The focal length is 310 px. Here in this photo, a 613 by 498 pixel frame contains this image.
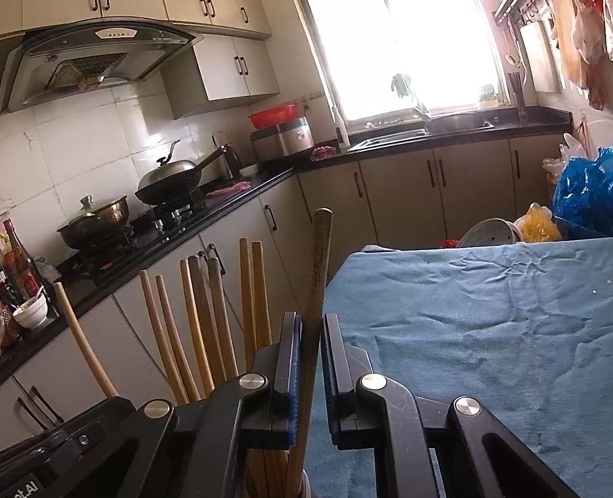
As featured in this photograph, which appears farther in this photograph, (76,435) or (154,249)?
(154,249)

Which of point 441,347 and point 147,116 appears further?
point 147,116

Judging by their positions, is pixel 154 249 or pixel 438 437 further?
pixel 154 249

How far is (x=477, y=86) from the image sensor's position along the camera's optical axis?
144.8 cm

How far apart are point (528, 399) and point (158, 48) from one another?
1.543 m

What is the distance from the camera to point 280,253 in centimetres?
143.9

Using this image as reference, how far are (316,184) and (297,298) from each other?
23.66 inches

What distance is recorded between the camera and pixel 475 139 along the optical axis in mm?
1133

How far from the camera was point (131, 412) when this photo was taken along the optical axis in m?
0.124

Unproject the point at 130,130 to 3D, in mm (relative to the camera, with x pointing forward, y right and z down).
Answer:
(1283, -894, -598)

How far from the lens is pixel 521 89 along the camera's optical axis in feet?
3.999

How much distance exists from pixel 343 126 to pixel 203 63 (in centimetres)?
88.3

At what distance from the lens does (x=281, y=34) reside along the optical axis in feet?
5.677

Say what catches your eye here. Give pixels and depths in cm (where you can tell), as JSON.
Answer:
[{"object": "darker wooden chopstick", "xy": [319, 277]}, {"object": "yellow bag", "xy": [538, 224], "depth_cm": 62.3}]

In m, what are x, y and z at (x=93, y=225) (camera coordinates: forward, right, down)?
(0.828, -0.697, -0.072)

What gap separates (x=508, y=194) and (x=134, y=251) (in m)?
1.528

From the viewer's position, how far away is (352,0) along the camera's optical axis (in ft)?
5.016

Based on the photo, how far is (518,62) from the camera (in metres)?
1.123
